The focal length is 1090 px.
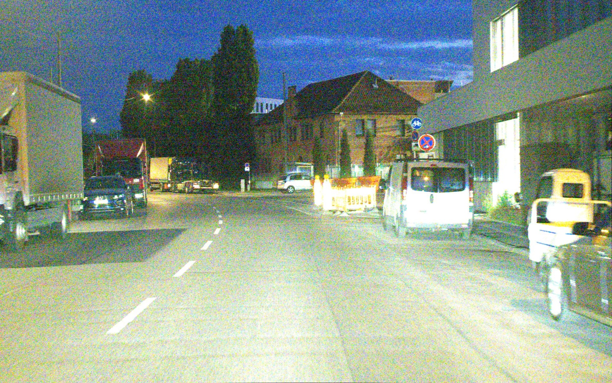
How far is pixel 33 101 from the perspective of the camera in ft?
78.3

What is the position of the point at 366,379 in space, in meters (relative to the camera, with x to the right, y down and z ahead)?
(0.47, 1.45, 8.32)

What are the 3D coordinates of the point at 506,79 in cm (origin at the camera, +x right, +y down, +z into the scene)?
(714, -378, 3858)

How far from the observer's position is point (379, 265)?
64.6 ft

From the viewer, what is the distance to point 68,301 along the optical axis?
14.0m

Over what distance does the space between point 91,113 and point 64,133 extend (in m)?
3.99

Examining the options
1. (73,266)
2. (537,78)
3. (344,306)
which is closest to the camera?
(344,306)

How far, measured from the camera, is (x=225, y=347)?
996cm

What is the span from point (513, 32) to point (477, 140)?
8166 millimetres

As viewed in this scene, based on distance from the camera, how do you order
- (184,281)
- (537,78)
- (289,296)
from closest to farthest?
(289,296) → (184,281) → (537,78)

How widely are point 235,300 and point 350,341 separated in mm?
3611

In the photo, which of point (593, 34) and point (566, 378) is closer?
point (566, 378)

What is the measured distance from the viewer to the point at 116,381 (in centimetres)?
834

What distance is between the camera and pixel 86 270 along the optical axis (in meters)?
19.1

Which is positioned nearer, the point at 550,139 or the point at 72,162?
the point at 72,162

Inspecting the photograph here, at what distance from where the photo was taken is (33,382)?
27.1ft

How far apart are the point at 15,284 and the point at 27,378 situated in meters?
8.58

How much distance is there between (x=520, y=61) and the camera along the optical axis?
36493 millimetres

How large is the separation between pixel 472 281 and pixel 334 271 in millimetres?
2572

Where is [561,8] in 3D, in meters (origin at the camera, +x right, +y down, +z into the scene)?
(7.34, -5.07, 31.13)

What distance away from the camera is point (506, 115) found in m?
38.6

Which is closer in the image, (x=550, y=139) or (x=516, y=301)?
(x=516, y=301)

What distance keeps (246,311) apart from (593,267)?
164 inches
